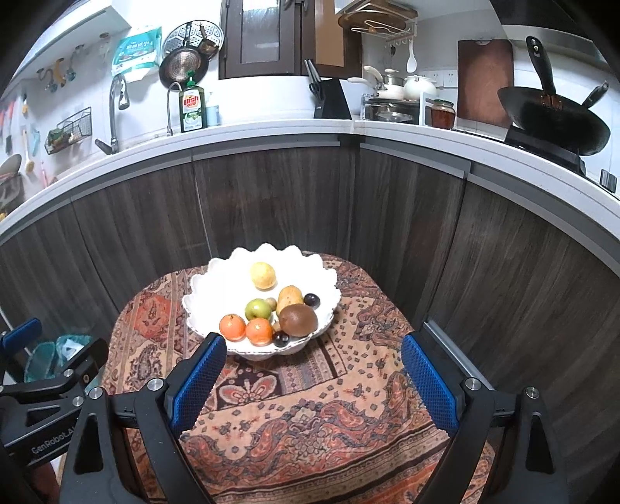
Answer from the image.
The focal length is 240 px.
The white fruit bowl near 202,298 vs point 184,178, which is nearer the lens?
The white fruit bowl near 202,298.
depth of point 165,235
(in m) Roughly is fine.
0.56 m.
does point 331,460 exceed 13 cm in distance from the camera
Yep.
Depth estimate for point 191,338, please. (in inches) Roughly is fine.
15 in.
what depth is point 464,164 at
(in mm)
315 mm.
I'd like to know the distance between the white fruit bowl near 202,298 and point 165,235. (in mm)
281 mm.
